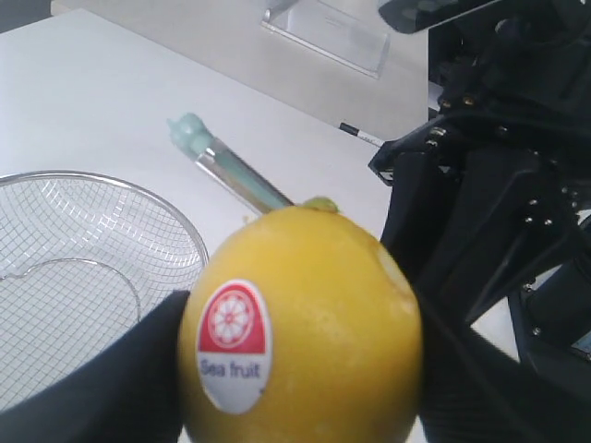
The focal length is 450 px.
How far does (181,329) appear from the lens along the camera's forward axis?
3.78 inches

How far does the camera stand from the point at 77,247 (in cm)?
37.7

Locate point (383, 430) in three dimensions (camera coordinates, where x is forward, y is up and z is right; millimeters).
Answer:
(86, -43, 17)

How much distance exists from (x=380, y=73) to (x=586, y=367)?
2.291 ft

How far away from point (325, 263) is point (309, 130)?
630 millimetres

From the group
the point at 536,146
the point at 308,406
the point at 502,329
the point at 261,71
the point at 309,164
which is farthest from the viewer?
the point at 261,71

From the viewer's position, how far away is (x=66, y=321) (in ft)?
1.112

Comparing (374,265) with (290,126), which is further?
(290,126)

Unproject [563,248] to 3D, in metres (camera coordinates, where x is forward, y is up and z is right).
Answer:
(0.169, -0.018, 0.099)

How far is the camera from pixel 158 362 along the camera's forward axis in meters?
0.087

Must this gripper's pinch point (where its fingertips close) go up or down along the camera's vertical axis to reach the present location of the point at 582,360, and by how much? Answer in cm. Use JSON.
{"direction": "down", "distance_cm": 13.6}

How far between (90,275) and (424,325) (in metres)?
0.336

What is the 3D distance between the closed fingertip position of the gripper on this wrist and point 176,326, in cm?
3.5

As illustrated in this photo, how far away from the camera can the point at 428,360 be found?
0.317 ft

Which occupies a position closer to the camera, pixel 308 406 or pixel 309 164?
pixel 308 406

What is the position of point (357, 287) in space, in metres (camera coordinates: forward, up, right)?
(0.088, -0.017, 0.012)

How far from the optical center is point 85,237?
1.245 feet

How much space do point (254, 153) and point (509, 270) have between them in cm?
46.6

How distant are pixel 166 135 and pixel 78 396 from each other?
53.4 centimetres

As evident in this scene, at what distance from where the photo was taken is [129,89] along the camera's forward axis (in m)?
0.635

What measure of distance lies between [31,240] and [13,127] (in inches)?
7.81

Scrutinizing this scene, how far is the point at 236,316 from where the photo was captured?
8.5cm

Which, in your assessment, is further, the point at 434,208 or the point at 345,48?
the point at 345,48

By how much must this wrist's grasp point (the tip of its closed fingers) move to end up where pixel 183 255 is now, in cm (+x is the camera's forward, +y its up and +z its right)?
(24.6, -1.2, -9.0)

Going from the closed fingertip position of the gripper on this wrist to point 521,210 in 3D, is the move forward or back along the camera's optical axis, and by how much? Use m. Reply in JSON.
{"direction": "forward", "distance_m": 0.046}

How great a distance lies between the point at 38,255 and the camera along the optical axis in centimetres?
36.4

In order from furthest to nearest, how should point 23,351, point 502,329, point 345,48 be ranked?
point 345,48
point 502,329
point 23,351
